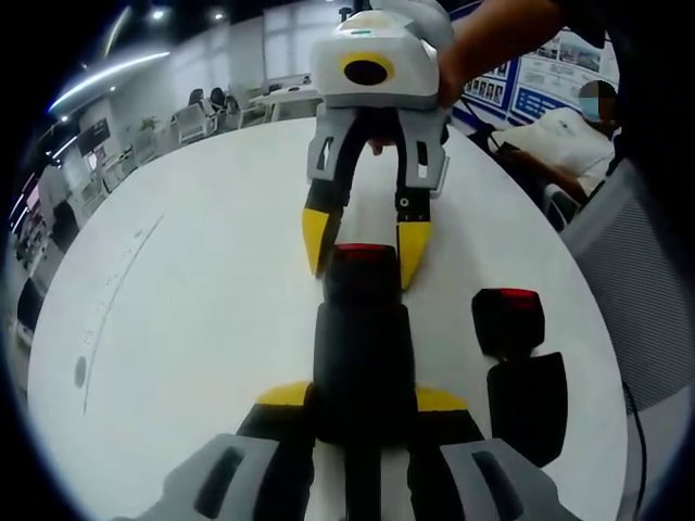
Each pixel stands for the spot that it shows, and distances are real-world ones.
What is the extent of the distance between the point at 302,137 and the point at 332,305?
1.369 feet

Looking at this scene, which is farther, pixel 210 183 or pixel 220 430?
pixel 210 183

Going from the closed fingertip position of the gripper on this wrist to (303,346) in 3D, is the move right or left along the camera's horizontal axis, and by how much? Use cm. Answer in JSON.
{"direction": "left", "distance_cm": 3.8}

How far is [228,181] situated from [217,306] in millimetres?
220

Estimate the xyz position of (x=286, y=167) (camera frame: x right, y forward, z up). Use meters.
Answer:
(-0.103, 0.294, 0.164)

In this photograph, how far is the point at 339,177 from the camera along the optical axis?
15.8 centimetres

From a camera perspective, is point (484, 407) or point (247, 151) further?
point (247, 151)

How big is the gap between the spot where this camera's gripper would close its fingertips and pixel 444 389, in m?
0.051

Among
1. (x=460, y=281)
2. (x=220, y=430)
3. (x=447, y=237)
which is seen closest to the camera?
(x=220, y=430)

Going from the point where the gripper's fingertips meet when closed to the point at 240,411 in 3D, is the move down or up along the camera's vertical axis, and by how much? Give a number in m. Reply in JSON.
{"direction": "down", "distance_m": 0.020}

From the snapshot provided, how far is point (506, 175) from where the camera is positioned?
1.104 ft

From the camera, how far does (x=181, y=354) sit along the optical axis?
0.125 m

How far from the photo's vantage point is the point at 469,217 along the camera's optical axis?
23.2cm

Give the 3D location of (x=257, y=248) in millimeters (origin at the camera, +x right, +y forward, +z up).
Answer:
(-89, 190, 29)

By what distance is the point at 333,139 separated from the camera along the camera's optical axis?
0.478 ft

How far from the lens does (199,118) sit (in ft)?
8.149

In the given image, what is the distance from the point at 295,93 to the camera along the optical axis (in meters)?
1.527

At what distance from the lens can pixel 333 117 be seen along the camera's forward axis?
14.0 cm

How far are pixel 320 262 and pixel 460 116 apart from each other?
346.9 cm

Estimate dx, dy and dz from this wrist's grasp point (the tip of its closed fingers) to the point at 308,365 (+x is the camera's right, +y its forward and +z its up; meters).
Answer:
(-0.033, 0.015, 0.007)

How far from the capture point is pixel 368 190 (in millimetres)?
254

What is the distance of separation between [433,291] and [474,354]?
0.056 meters

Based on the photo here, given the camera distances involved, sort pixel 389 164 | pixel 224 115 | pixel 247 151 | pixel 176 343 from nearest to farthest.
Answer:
pixel 176 343
pixel 389 164
pixel 247 151
pixel 224 115

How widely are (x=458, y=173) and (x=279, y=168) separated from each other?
0.893ft

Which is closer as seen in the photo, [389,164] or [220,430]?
[220,430]

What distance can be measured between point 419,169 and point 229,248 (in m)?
0.175

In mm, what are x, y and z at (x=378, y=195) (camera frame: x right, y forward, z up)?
(23, 246, 95)
